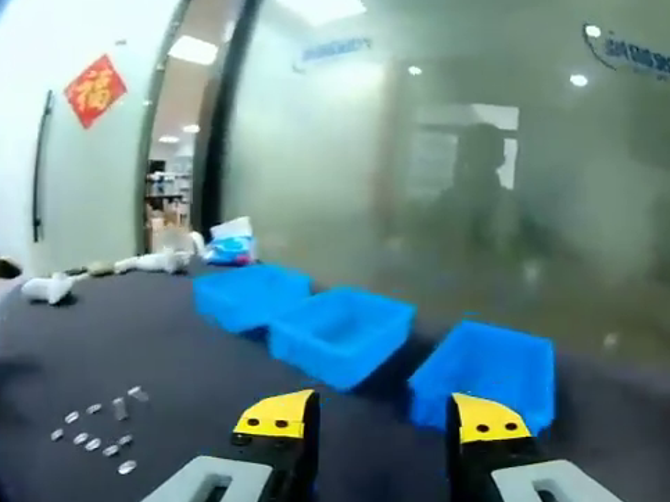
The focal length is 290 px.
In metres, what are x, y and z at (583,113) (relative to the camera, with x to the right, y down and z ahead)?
(0.366, -0.220, 0.291)

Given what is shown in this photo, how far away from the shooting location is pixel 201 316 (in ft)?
1.334

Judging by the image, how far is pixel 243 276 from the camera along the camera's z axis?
484mm

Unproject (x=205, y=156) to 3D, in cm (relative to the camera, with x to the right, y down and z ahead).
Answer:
(-40.8, -28.9, 81.8)

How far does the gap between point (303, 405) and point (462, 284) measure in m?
0.429

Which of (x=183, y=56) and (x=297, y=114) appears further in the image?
(x=183, y=56)

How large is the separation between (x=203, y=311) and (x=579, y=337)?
1.954ft

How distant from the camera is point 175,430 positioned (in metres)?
0.187

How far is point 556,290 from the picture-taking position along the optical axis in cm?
35.7

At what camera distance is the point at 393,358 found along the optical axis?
1.103 ft

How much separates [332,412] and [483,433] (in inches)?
7.95

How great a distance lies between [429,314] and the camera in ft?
1.649

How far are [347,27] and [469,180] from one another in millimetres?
459

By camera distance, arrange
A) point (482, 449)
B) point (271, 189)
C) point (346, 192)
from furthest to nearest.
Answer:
point (271, 189)
point (346, 192)
point (482, 449)

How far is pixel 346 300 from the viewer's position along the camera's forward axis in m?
0.420

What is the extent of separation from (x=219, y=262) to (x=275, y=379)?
18.36 inches

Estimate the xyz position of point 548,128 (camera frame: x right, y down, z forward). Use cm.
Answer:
(31.7, -19.5, 33.3)

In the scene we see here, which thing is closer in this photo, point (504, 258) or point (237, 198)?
point (504, 258)

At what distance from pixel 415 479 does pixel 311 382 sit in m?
0.150

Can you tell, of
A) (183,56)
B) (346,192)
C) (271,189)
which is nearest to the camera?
(346,192)

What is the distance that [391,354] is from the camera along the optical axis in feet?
1.113

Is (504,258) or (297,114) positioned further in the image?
(297,114)

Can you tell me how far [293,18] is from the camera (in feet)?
2.063
